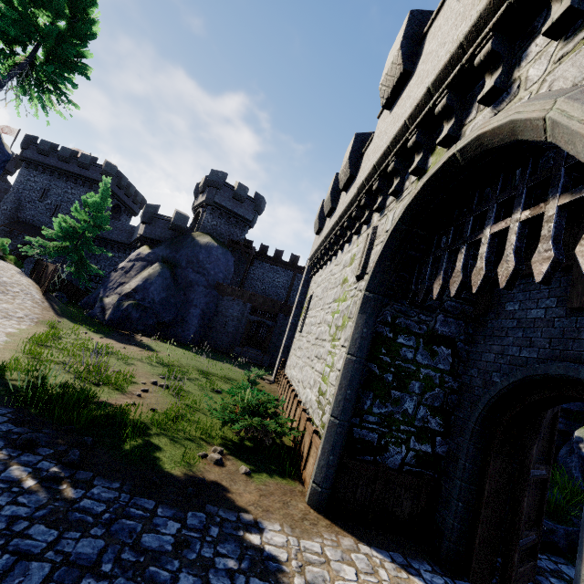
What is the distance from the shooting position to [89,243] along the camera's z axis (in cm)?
2478

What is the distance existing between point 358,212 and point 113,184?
40846mm

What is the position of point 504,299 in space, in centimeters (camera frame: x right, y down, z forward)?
(451, 16, 621)

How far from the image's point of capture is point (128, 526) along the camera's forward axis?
402 cm

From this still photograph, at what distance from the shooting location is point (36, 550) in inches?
130

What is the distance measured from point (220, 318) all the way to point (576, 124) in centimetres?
2574

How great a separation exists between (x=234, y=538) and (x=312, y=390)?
213 inches

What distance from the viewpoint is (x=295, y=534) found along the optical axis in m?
4.93

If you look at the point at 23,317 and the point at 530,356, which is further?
the point at 23,317

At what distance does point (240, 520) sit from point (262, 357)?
19.6 meters

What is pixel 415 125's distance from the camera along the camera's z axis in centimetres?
607

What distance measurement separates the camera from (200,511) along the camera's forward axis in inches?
188

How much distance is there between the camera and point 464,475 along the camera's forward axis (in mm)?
5547

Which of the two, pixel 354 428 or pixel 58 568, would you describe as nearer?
pixel 58 568

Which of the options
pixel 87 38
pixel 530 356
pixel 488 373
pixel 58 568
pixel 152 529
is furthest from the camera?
pixel 87 38

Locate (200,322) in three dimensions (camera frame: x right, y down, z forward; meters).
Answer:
(-7.88, 2.63, 25.09)

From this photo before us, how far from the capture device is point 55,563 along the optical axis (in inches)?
127

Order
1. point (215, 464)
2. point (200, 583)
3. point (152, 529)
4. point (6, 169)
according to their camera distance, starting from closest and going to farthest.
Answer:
point (200, 583) → point (152, 529) → point (215, 464) → point (6, 169)

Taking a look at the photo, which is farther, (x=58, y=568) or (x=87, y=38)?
(x=87, y=38)

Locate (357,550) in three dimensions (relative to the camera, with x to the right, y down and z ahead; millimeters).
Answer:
(1117, 4430, 5000)

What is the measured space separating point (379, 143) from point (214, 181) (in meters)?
25.0

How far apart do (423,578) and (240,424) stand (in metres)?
4.47

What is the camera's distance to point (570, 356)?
4566 millimetres
